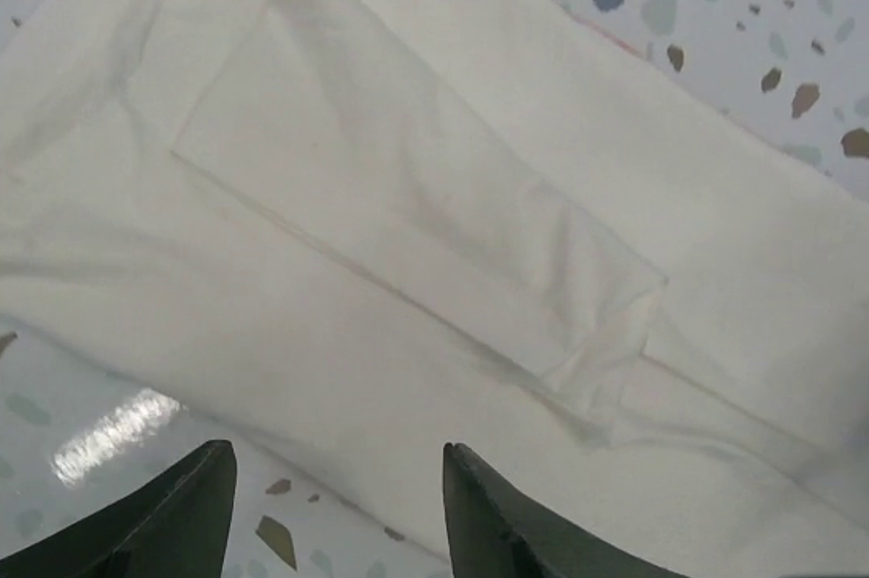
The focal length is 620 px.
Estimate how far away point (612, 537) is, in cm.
29.2
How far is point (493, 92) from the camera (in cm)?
28.0
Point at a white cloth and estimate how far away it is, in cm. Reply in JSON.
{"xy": [377, 211], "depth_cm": 27.3}
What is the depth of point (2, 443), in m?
0.251
